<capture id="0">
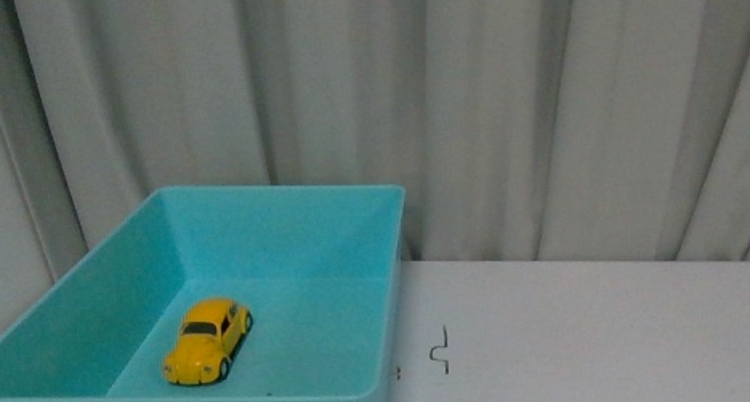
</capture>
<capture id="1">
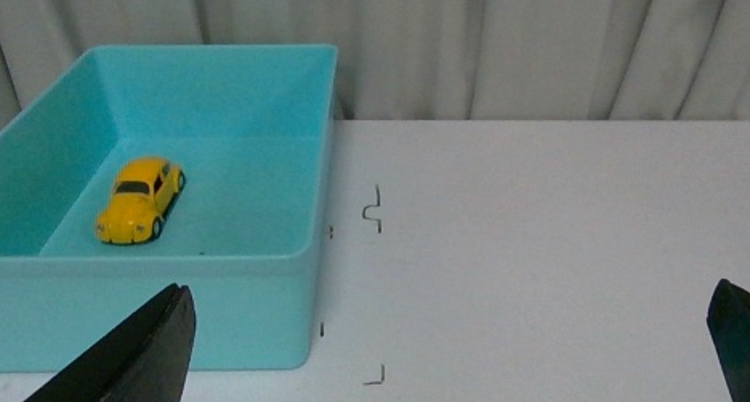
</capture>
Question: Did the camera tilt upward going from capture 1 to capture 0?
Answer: yes

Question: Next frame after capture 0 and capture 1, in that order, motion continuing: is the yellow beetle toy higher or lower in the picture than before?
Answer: higher

